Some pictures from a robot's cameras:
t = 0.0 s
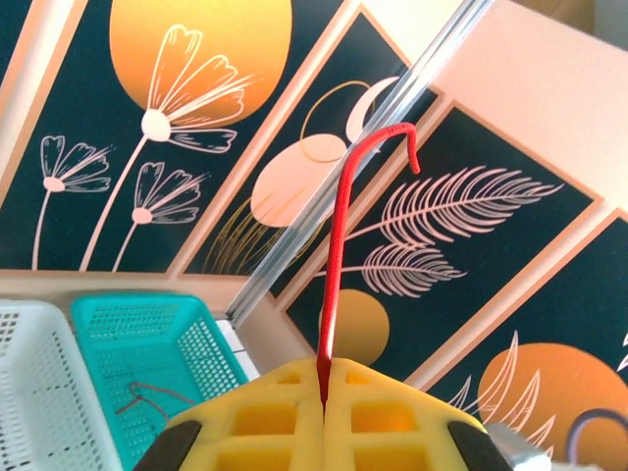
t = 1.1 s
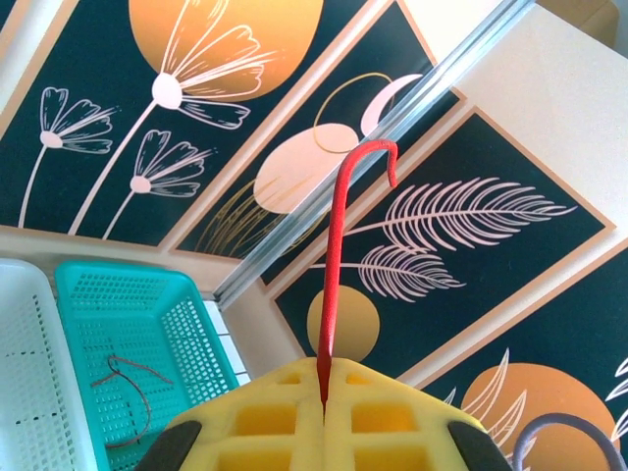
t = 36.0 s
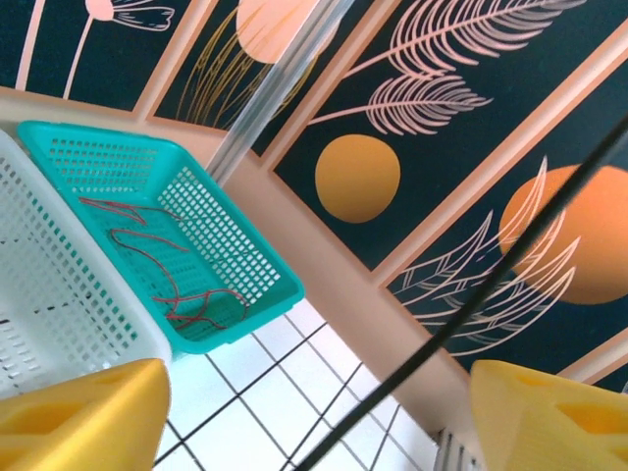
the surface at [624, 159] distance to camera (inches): 23
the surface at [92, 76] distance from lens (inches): 21
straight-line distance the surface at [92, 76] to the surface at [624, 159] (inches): 31
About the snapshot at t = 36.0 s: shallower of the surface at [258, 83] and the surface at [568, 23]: surface at [568, 23]
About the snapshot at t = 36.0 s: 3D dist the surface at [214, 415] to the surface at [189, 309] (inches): 6
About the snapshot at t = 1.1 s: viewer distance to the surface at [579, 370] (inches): 24
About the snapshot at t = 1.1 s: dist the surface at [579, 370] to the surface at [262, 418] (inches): 28
